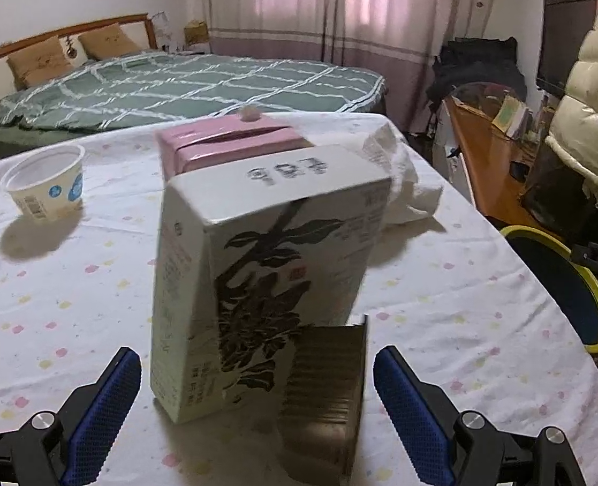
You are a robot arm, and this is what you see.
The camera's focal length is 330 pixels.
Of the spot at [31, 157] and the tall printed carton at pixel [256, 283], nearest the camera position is the tall printed carton at pixel [256, 283].
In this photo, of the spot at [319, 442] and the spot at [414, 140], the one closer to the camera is the spot at [319, 442].
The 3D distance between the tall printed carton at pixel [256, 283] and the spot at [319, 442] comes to 6.0 centimeters.
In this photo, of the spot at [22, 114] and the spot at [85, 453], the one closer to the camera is the spot at [85, 453].
